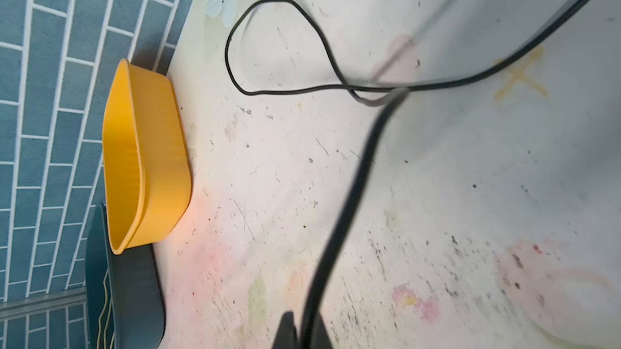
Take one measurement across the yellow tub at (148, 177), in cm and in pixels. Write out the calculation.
Real size ≈ 22.6 cm
Edges: (140, 68), (152, 242)
Apparent size = √((152 − 140)² + (242 − 68)²) = 174 px
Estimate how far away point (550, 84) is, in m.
0.134
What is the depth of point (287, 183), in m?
0.258
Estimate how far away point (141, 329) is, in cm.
39.8
